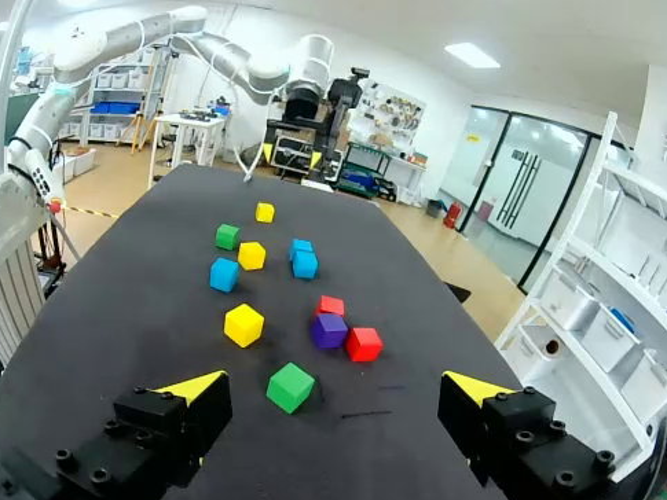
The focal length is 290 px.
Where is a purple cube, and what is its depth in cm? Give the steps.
Pixel: (329, 330)
Edge pixels: (312, 331), (347, 331)
Size in pixels = 347 - 312 = 35 px
Actual size ≈ 4.0 cm
Depth = focal length · actual size / size in pixels = 290 · 4.0 / 35 = 33.1 cm
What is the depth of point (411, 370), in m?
0.354
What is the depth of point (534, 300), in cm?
135.9
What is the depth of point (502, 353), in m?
1.561
